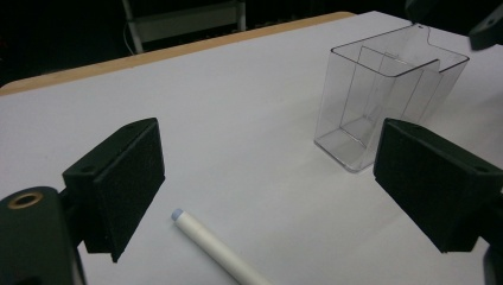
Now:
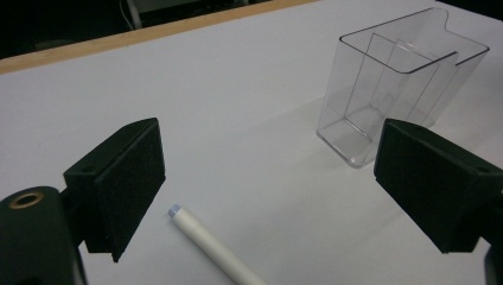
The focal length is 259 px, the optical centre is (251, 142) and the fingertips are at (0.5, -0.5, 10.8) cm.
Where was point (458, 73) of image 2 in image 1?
[442, 80]
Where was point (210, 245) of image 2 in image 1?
[213, 246]
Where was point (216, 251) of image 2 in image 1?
[219, 252]
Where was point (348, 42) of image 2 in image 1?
[339, 52]
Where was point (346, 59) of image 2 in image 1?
[339, 68]
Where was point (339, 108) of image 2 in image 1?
[335, 119]
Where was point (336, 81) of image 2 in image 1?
[330, 90]
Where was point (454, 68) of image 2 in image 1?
[438, 75]
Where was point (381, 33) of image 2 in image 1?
[369, 46]
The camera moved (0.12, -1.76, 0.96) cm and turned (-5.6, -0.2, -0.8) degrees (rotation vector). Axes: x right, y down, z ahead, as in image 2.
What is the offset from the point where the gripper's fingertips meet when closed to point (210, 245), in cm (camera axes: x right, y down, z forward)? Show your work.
Same point in image 1: (213, 246)
Lens distortion: small
Without the rotation = (213, 246) rotated by (5.6, 0.2, 0.8) degrees = (214, 217)
Disparity in y = 217 - 245 = -28 px
Pixels from centre = 217 - 142 = 75 px
Depth = (focal length * move down - pixels from centre * move ahead) / disparity = (259 * (-1.76) - 75 * 0.96) / (-28) = (-455.84 - 72) / (-28) = -527.84 / (-28) = 18.9 cm
Right of the camera = (x - centre x) * depth / focal length = (210 - 251) * 18.9 / 259 = -3.0 cm
Down from the camera = (y - centre y) * depth / focal length = (245 - 142) * 18.9 / 259 = 7.5 cm
From the fingertips = (right, down, depth) - fingertips = (-3.0, 7.5, 18.9) - (0.5, -0.5, 10.8) = (-3.5, 8.0, 8.1) cm
Would closing now pinch that exact spot? no
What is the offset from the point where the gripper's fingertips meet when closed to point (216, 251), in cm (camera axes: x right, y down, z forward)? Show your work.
Same point in image 1: (219, 252)
Lens distortion: small
Without the rotation = (219, 252) rotated by (5.6, 0.2, 0.8) degrees = (220, 223)
Disparity in y = 223 - 251 = -28 px
Pixels from centre = 223 - 142 = 81 px
Depth = (focal length * move down - pixels from centre * move ahead) / disparity = (259 * (-1.76) - 81 * 0.96) / (-28) = (-455.84 - 77.76) / (-28) = -533.6 / (-28) = 19.1 cm
Right of the camera = (x - centre x) * depth / focal length = (216 - 251) * 19.1 / 259 = -2.6 cm
Down from the camera = (y - centre y) * depth / focal length = (251 - 142) * 19.1 / 259 = 8.0 cm
From the fingertips = (right, down, depth) - fingertips = (-2.6, 8.0, 19.1) - (0.5, -0.5, 10.8) = (-3.1, 8.5, 8.3) cm
Would closing now pinch that exact spot? no
